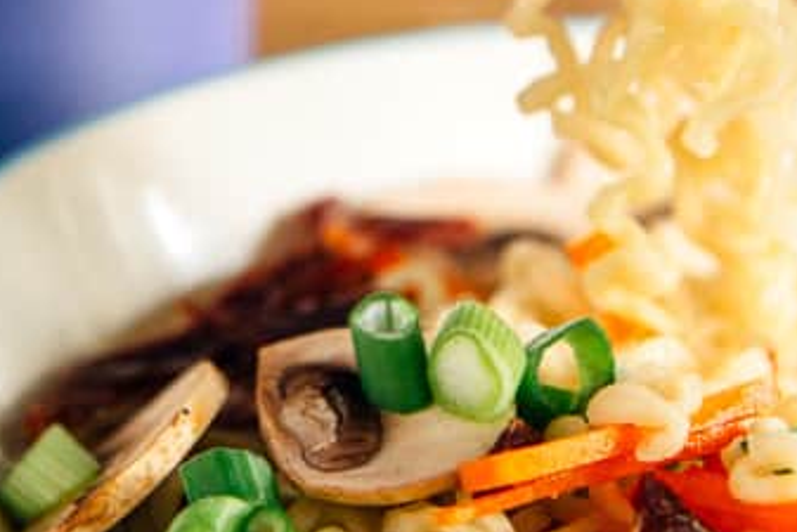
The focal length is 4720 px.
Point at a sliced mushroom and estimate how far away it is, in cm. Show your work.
Pixel: (353, 429)
Endpoints: (256, 381), (455, 478)
Apparent span = √((455 - 256)² + (478 - 381)²) = 221 px
Real span ≈ 2.3 cm
Depth = focal length × real span / apparent span = 4720 × 2.3 / 221 = 49.1 cm
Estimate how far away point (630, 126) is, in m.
0.526
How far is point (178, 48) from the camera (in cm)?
62.8
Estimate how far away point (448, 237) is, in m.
0.557
